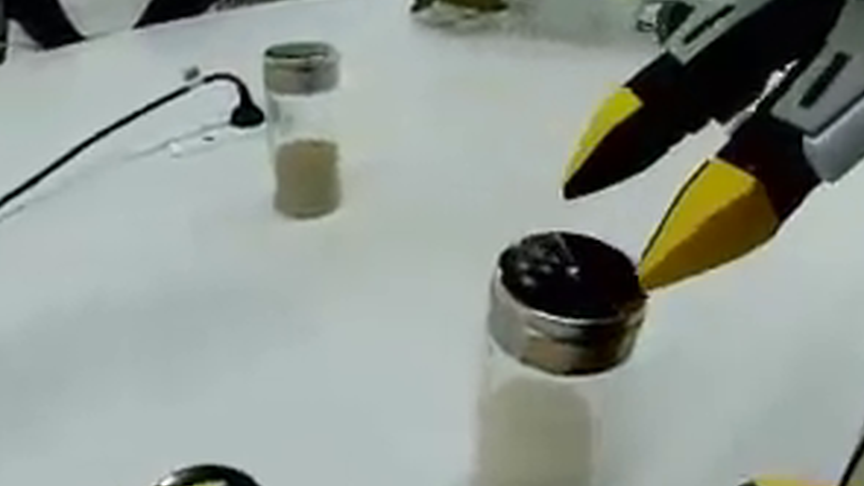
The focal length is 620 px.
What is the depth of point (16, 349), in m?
0.28
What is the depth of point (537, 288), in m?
0.20
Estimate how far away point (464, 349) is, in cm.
34.2
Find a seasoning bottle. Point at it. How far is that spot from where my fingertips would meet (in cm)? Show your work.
Where the fingertips would meet: at (483, 460), depth ~ 12.4 cm
Seasoning bottle: at (563, 294), depth ~ 19.4 cm
Ahead = object depth - fingertip depth = 19.4 - 12.4 = 7.0 cm
Right of the fingertips ~ 2.4 cm
Down from the fingertips ~ -2.8 cm
Straight-line distance = sqrt(ahead**2 + right**2 + down**2) = sqrt(7.0**2 + 2.4**2 + (-2.8)**2) = 7.9 cm
